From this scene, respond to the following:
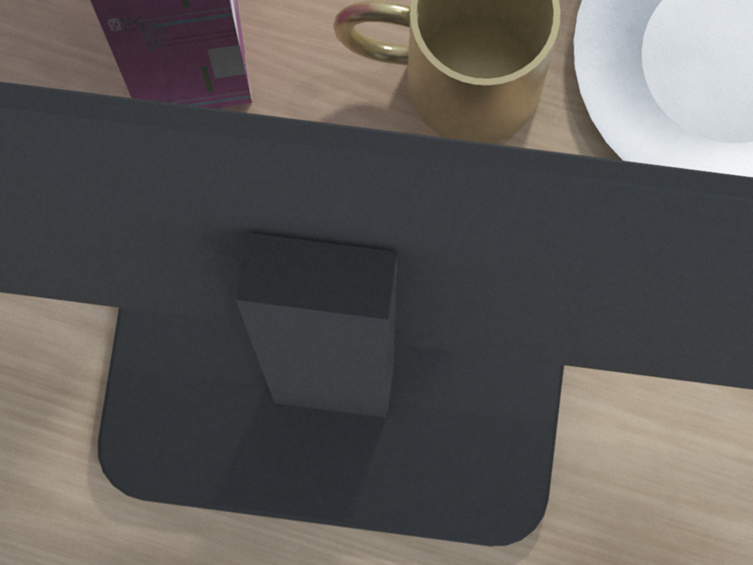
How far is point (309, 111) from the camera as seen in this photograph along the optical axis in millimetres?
1048

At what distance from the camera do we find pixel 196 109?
0.62 metres

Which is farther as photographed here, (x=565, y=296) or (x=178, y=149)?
(x=565, y=296)

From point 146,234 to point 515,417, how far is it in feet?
0.93

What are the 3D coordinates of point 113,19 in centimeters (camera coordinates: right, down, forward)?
(-11.3, -11.3, 89.4)

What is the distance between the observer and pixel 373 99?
3.441 feet

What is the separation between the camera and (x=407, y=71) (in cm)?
103.3

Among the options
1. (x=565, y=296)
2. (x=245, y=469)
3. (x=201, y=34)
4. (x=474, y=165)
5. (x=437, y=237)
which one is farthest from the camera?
(x=245, y=469)

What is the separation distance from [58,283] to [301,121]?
317 millimetres

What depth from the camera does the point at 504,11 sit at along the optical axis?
3.388 ft

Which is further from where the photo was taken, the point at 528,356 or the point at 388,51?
the point at 388,51

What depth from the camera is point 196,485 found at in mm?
1002

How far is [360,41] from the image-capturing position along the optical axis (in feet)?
3.32

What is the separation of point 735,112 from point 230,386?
28.7cm

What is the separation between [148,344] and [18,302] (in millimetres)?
71

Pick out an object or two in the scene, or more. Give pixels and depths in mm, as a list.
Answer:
- mug [467,51]: 1049 mm

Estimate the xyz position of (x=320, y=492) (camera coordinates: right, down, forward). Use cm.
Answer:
(-2.7, 10.1, 100.1)

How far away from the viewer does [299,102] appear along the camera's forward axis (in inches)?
41.29
